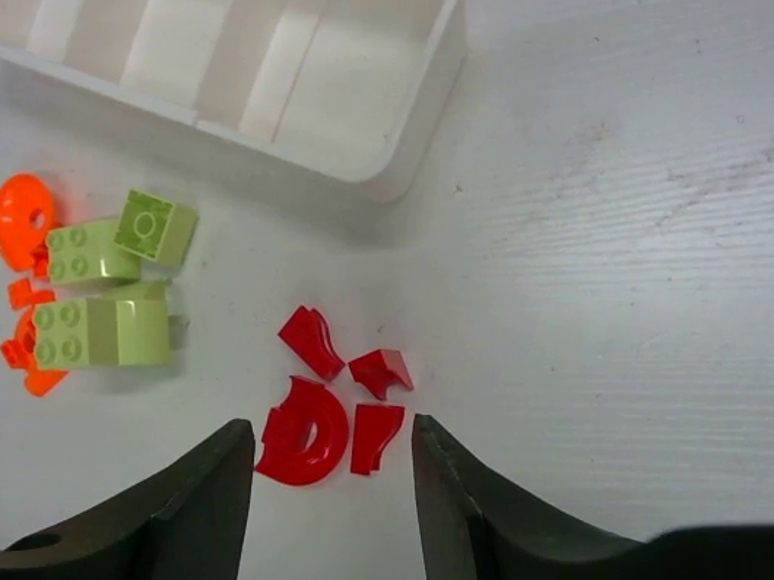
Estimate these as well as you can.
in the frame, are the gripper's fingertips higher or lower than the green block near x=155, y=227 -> lower
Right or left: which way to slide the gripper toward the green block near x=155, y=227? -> left
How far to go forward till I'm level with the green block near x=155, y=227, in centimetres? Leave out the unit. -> 16
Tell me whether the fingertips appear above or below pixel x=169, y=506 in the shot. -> above
